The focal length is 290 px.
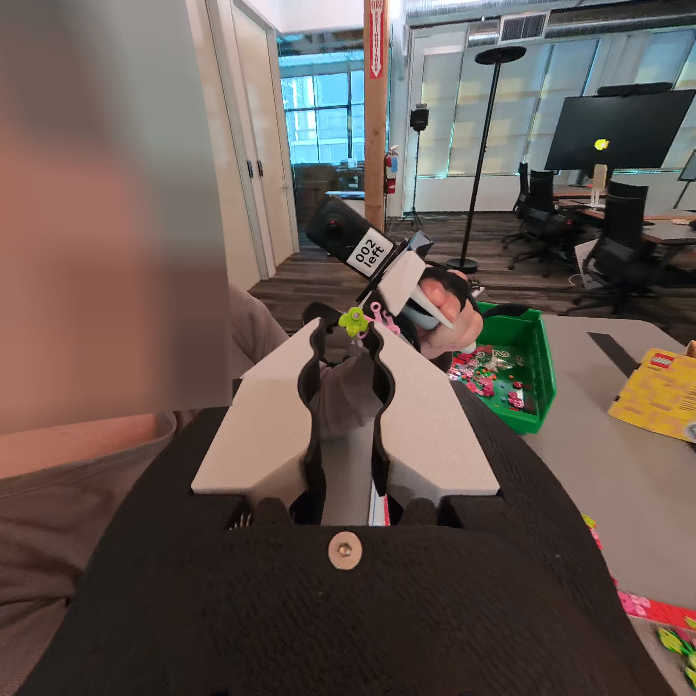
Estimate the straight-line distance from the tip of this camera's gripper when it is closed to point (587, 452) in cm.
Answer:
49.6

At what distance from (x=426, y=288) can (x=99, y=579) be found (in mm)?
194

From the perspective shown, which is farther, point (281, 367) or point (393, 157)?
point (393, 157)

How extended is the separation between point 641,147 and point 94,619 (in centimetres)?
698.3

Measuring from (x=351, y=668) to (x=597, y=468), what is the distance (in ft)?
1.777

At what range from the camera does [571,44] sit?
188.73 inches

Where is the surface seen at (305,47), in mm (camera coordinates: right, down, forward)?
(-561, -3986, 3876)

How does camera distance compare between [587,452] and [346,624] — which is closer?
[346,624]

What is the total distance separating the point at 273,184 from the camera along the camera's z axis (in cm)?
355.9

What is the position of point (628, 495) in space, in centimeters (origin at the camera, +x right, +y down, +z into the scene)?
(37.1, 19.6, 38.7)

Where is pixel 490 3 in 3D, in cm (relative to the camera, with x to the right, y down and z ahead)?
(179.6, -433.9, 367.7)

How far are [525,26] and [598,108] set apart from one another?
1.696m

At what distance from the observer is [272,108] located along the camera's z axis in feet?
11.277

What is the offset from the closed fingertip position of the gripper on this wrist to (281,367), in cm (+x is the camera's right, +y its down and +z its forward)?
(-2.3, 2.0, -5.2)

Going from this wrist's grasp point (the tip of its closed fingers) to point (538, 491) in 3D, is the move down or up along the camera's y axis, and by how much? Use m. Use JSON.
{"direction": "down", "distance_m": 0.044}

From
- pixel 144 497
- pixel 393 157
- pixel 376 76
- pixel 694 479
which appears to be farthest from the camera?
pixel 393 157

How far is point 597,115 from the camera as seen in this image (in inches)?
173.17

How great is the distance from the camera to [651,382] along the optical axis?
0.443 m

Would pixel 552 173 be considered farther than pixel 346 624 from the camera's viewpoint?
Yes

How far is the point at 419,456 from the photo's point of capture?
0.070 m

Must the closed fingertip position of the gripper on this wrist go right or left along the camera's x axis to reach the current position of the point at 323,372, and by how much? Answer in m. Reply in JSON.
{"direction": "left", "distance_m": 0.037}

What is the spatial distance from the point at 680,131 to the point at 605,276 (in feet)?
18.064

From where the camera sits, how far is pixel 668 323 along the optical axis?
89.40 inches

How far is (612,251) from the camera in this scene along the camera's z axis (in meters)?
2.151

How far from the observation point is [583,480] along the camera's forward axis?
40.6cm

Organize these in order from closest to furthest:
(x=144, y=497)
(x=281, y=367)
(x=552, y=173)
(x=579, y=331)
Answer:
(x=144, y=497), (x=281, y=367), (x=579, y=331), (x=552, y=173)

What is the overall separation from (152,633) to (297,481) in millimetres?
34
